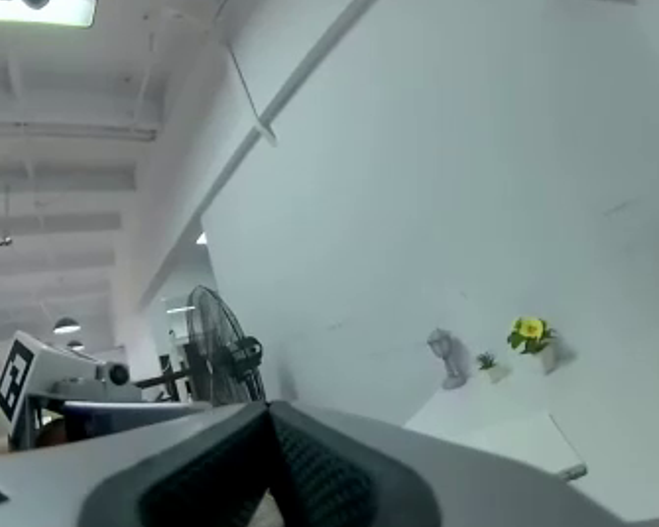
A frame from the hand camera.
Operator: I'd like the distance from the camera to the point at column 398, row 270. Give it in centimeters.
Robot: 103.1 cm.
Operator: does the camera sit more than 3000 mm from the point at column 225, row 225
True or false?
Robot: False.
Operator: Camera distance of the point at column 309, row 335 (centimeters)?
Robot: 137.6 cm.
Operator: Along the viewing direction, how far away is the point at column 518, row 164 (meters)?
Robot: 0.735 m.
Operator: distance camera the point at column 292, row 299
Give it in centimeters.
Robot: 143.7 cm.
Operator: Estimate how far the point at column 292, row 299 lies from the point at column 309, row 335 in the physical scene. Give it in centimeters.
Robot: 19.3 cm.
